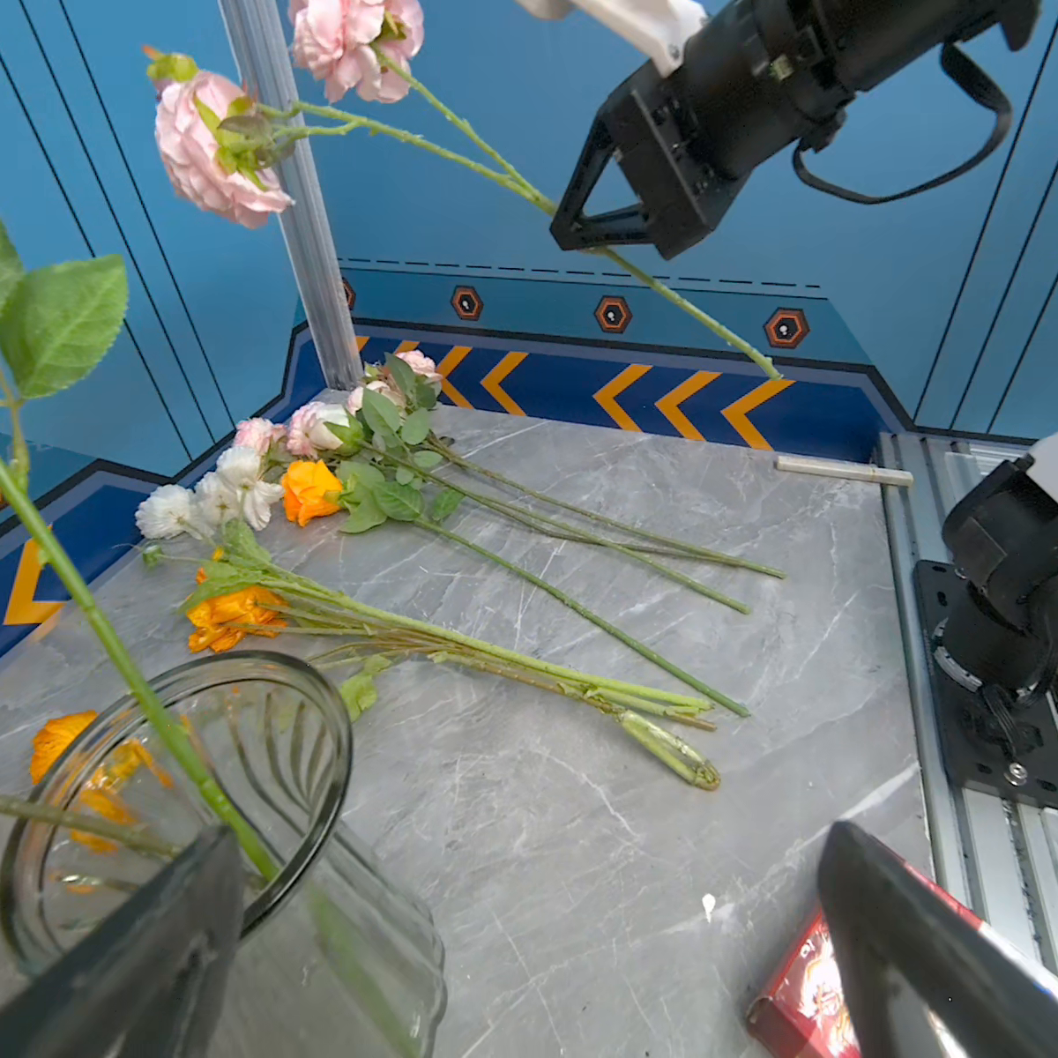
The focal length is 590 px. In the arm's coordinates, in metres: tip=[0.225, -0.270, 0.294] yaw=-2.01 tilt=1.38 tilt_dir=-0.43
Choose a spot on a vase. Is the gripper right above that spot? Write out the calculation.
Vase: pixel (339, 986)
Where the gripper would land: below the picture
Error right in the picture ≈ -0.081 m
Error up in the picture ≈ 0.034 m
Picture right, in the arm's axes = (cos(yaw), sin(yaw)) = (cos(-2.01), sin(-2.01)) = (-0.425, -0.905)
Picture up, in the arm's axes = (-sin(yaw), cos(yaw)) = (0.905, -0.425)
Move = error right × picture right + error up × picture up = -0.081 × (-0.425, -0.905) + 0.034 × (0.905, -0.425) = (0.065, 0.059) m
Goal = tip + move = (0.225, -0.270) + (0.065, 0.059) = (0.290, -0.211) m
Length of the move = √(0.065² + 0.059²) = 0.088 m
Lined up (within 0.02 m)? 0.088 ≥ 0.02, so no
